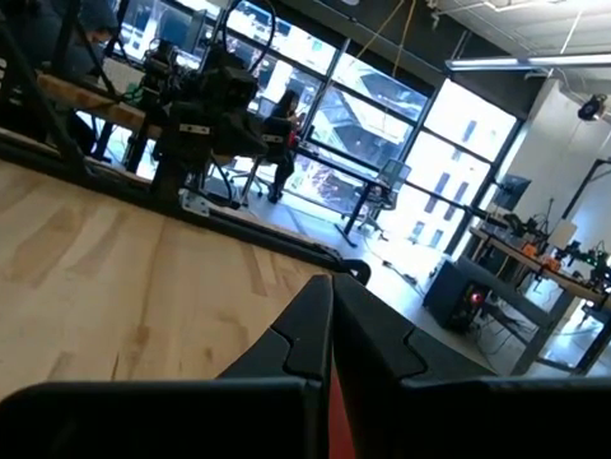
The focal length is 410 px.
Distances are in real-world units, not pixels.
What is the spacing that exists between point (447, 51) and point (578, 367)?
3.502m

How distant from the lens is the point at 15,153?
64.8cm

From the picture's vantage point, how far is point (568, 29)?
3769mm

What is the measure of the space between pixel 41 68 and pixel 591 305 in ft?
12.500

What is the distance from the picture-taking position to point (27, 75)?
1.965 ft

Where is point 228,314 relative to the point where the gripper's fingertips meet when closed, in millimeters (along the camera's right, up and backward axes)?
(-102, -84, -394)

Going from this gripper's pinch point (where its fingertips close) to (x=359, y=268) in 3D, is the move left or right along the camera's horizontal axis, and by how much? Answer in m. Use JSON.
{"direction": "right", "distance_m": 0.101}

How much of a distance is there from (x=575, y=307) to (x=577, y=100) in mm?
2491

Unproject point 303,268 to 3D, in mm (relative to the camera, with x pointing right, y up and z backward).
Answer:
(-4, -73, -783)

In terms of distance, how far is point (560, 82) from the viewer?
4.580 meters

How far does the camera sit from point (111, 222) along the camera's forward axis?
1.972ft

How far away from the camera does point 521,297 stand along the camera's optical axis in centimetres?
330.2

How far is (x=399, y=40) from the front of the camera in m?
4.696

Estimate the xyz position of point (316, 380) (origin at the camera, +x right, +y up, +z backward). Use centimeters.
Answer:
(0.1, -2.1, -5.8)

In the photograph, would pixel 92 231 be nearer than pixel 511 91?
Yes

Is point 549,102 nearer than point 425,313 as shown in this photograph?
No

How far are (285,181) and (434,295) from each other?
6.916 feet

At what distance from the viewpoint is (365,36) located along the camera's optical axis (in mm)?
4648

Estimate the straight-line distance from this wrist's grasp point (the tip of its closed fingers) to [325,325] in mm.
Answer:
33

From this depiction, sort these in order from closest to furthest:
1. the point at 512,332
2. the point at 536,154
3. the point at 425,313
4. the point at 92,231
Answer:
the point at 92,231
the point at 512,332
the point at 425,313
the point at 536,154

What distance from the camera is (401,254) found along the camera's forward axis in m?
4.895

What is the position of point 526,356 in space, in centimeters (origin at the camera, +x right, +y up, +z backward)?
(170.2, -97.7, -321.1)

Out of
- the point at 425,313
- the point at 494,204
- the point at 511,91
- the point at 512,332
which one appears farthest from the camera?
the point at 511,91

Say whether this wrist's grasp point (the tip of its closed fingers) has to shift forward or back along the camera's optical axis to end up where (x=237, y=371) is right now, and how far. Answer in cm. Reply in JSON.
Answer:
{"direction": "back", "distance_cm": 4.8}

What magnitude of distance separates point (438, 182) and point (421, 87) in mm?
1149

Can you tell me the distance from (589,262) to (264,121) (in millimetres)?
3431

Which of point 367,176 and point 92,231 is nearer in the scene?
point 92,231
